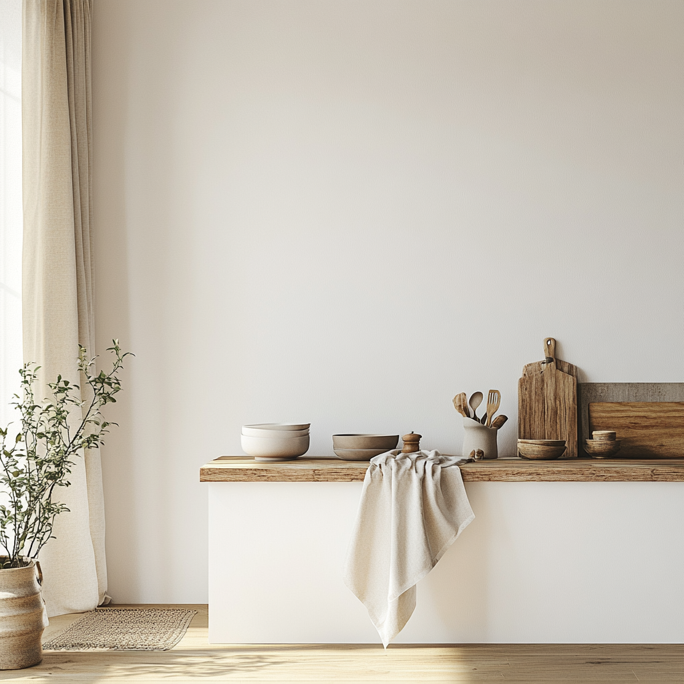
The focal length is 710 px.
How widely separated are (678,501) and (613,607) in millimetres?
470

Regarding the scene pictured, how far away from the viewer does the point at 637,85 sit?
332 cm

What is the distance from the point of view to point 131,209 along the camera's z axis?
3332mm

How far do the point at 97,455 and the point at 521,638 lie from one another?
1929 millimetres

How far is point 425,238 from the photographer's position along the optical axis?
3.32 m

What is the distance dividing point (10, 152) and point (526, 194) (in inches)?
90.3

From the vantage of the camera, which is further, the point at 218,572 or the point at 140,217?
the point at 140,217

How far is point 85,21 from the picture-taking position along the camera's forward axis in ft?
10.7

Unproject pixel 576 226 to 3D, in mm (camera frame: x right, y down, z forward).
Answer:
(1093, -541, 3309)

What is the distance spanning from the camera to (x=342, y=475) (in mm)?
2699

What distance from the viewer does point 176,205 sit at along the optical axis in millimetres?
3340

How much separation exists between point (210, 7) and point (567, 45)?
5.57ft

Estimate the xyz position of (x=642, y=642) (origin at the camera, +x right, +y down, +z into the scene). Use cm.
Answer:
(113, 113, 267)

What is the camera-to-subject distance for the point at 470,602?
2.68 m

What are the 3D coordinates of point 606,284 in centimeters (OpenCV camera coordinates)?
(123, -27, 329)

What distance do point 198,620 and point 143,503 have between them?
0.60 metres

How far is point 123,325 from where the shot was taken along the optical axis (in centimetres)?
331

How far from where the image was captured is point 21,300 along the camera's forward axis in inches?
118

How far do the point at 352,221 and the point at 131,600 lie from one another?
203cm

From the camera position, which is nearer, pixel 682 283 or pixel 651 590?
pixel 651 590
